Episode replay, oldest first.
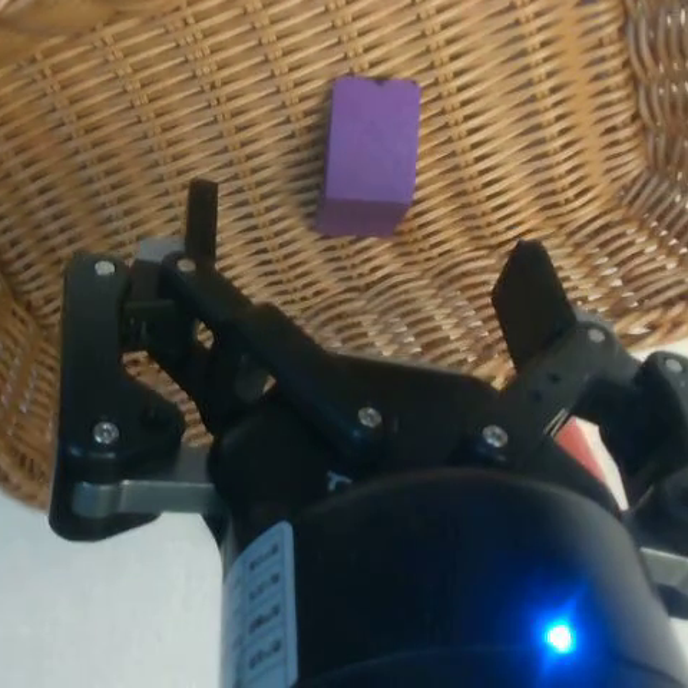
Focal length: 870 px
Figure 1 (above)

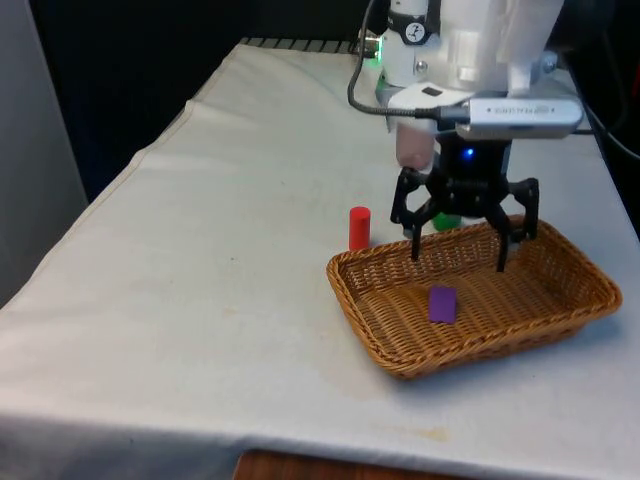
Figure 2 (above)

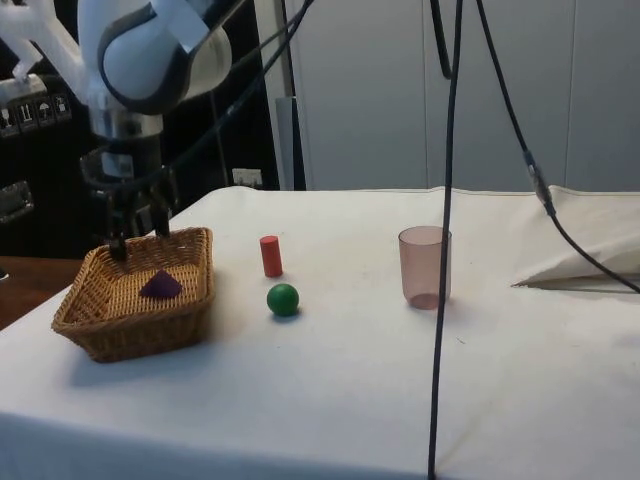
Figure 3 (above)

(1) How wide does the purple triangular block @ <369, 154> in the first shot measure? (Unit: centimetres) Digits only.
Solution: 3.1
